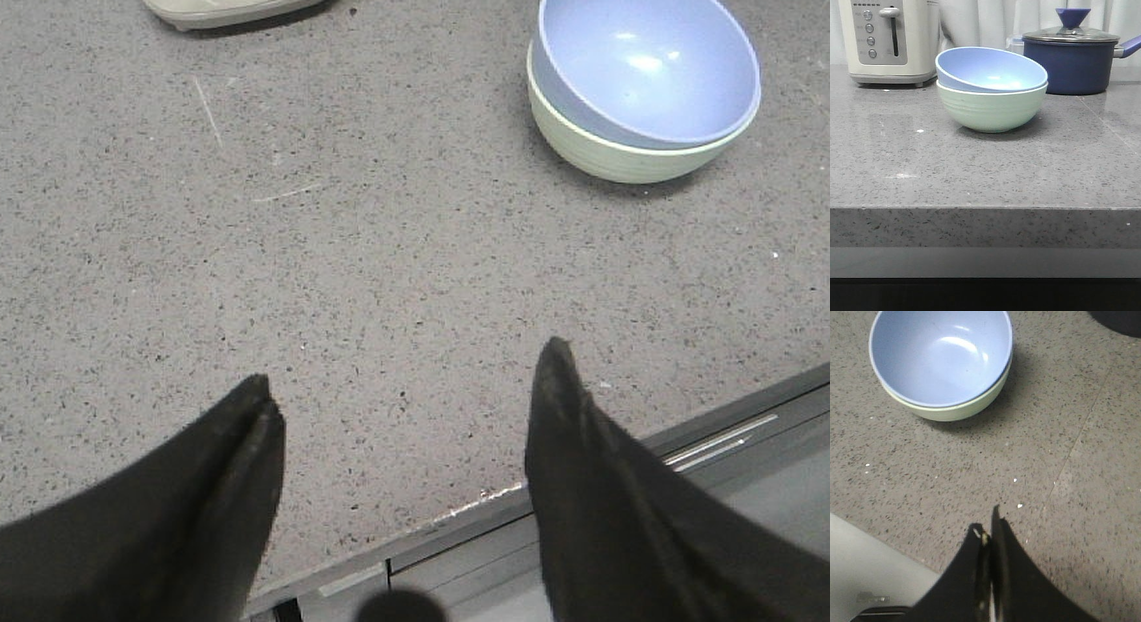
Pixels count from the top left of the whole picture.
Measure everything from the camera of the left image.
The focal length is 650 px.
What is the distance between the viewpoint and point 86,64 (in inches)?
17.83

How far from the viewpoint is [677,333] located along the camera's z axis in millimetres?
353

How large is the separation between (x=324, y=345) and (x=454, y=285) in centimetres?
7.9

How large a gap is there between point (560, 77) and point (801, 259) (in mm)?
177

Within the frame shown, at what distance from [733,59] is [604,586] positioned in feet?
1.259

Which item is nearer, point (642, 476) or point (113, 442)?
point (642, 476)

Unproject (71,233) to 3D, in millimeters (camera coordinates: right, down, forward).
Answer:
(-199, -45, 381)

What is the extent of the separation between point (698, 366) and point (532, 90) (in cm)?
17.7

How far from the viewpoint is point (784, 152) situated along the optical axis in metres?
0.418

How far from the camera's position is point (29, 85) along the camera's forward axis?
1.449ft

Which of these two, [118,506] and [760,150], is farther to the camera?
[760,150]

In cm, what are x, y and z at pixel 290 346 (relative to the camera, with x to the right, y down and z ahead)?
(-6.5, 1.9, 34.6)

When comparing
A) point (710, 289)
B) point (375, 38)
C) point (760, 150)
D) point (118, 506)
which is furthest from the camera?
point (375, 38)

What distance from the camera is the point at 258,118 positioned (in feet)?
1.407

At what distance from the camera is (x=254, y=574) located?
0.108 meters

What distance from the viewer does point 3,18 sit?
0.477m

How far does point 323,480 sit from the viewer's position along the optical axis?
0.312 metres
